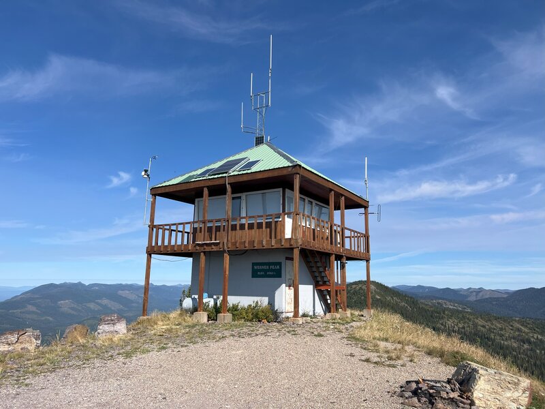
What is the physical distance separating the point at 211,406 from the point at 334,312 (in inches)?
524

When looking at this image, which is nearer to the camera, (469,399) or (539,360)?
(469,399)

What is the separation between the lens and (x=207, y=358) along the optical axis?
10.9 meters

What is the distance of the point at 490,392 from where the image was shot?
7.50 m

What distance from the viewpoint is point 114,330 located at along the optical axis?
51.6ft

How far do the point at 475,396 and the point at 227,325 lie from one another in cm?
1074

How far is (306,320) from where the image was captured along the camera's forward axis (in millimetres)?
17500

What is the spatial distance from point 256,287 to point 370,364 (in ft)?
33.1

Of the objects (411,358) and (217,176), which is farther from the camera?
(217,176)

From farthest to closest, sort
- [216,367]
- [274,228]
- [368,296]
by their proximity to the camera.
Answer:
[368,296], [274,228], [216,367]

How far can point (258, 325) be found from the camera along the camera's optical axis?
16516mm

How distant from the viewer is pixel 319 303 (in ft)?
70.9

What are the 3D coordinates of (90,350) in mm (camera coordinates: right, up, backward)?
(-5638, -4521, -12766)

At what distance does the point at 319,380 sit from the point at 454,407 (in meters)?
2.70

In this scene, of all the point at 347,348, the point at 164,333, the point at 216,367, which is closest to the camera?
the point at 216,367

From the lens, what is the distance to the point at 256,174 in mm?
18109

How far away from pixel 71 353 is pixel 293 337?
690 centimetres

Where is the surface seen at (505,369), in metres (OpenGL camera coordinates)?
(6.59, -4.68, -11.70)

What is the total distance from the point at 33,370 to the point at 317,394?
24.1 ft

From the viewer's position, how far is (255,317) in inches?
715

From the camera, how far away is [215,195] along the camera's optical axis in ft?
72.6

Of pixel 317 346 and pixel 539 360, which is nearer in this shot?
pixel 317 346

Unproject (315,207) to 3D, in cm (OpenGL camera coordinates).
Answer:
(232, -17, -2248)
